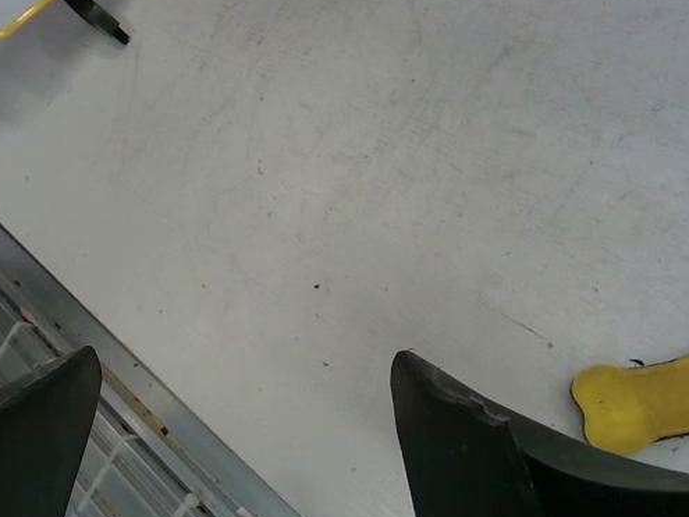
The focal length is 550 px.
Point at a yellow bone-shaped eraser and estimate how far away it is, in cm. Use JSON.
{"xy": [634, 406], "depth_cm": 23.7}
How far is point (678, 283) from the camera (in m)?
0.254
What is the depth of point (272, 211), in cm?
36.3
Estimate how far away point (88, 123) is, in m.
0.465
